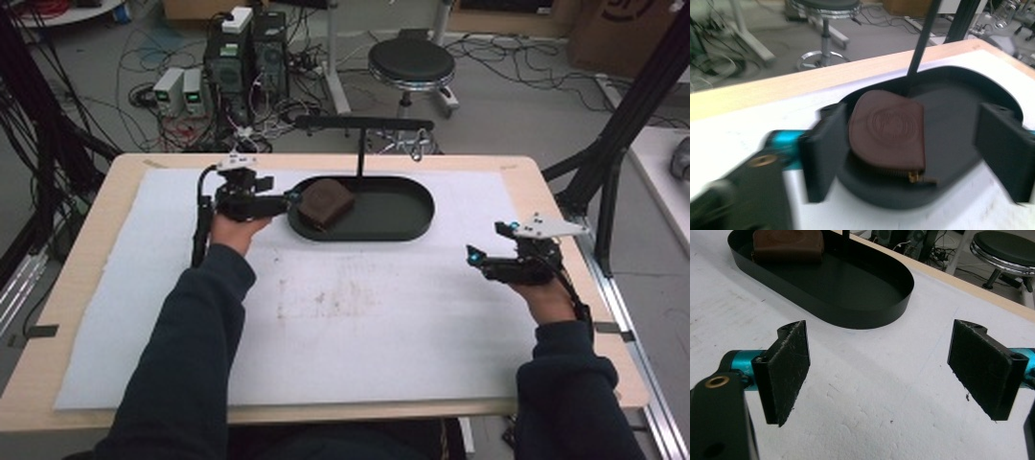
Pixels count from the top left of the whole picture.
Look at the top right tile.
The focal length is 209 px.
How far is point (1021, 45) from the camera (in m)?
2.685
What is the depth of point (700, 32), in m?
1.357
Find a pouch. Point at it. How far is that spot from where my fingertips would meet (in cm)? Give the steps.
Where the fingertips would meet: at (910, 128), depth ≈ 11.4 cm
Pouch: at (888, 129), depth ≈ 22.5 cm
Ahead = object depth − fingertip depth = 22.5 − 11.4 = 11.1 cm
Right of the fingertips ≈ -1.4 cm
Down from the fingertips ≈ 0.8 cm
Distance = √(ahead² + right² + down²) = √(11.1² + (-1.4)² + 0.8²) = 11.2 cm
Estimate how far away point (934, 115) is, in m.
0.304
